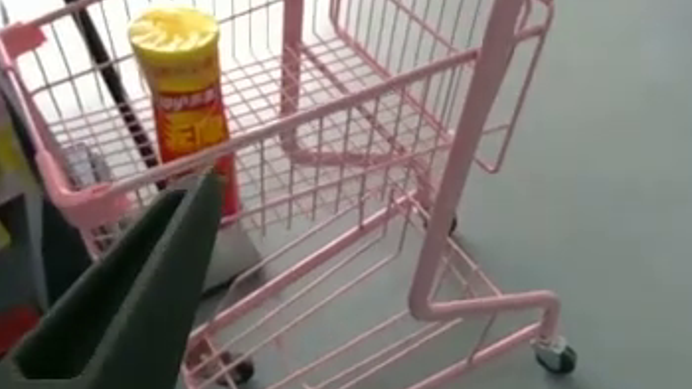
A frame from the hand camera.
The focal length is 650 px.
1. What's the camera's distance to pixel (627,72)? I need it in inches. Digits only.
65.8
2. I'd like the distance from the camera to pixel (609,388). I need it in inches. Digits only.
43.5
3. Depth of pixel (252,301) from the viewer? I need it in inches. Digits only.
45.8
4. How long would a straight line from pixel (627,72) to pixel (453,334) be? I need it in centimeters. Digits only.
94.2
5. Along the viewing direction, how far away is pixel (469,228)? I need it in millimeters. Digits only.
1367
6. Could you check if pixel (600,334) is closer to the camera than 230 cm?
Yep
